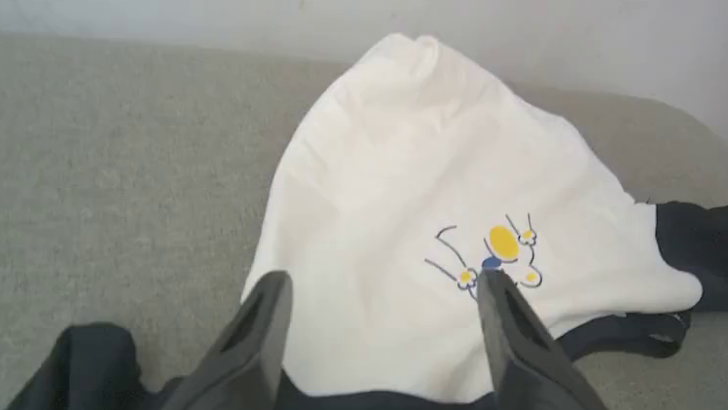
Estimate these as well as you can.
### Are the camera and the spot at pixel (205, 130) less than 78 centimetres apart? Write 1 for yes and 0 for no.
1

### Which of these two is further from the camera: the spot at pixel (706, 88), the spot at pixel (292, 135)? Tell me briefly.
That would be the spot at pixel (706, 88).

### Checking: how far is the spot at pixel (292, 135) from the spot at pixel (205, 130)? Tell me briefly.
About 5.4 centimetres, straight-line.

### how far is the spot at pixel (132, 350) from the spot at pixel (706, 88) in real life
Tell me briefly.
Just about 96.4 centimetres.

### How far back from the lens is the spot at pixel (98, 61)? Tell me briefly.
About 34.3 centimetres.

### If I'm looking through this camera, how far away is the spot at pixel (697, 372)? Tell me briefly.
About 29.0 centimetres from the camera.

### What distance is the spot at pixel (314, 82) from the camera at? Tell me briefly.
It's roughly 39.1 centimetres from the lens.

